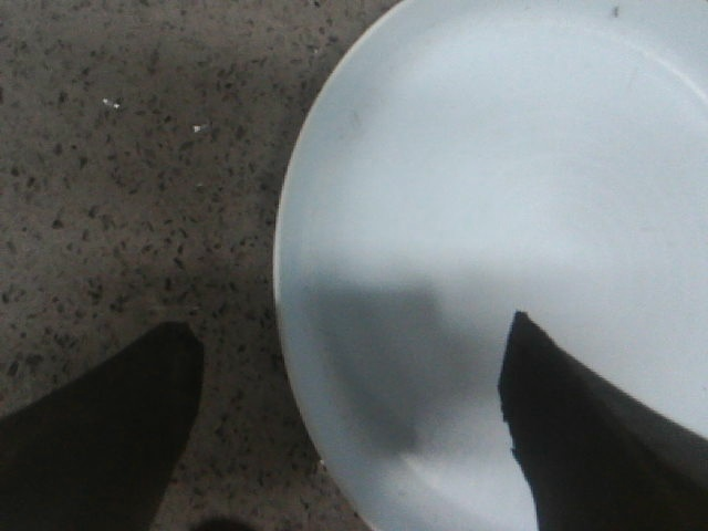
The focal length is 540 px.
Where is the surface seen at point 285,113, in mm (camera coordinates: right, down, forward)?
(-21, -39, 165)

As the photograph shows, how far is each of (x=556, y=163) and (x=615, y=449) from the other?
12.3 centimetres

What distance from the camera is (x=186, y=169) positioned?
15.7 centimetres

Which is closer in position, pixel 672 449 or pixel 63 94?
pixel 672 449

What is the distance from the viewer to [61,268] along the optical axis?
5.82 inches

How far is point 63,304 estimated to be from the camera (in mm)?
147

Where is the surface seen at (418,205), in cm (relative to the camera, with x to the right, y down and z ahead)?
(2.0, -1.1, 17.0)

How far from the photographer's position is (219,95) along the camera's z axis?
0.530 feet

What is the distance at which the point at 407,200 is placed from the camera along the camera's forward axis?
6.66 inches

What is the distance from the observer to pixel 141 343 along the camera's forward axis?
9.9 centimetres

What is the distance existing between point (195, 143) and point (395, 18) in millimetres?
67

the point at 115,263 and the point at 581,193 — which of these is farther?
the point at 581,193

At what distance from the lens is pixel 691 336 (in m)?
0.184

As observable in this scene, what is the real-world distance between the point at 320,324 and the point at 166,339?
0.189ft

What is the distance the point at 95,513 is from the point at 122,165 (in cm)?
10.0

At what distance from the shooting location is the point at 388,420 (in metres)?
0.159

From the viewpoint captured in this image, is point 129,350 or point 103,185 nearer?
point 129,350

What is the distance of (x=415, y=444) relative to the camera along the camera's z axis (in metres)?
0.162

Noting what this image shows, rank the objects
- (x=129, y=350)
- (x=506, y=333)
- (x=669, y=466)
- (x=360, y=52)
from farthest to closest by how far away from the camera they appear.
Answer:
(x=506, y=333) → (x=360, y=52) → (x=129, y=350) → (x=669, y=466)

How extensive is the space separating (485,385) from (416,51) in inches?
4.06

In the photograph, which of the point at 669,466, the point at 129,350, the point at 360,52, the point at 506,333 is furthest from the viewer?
the point at 506,333

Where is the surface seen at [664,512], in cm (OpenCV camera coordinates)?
(3.7, 3.2, 6.5)
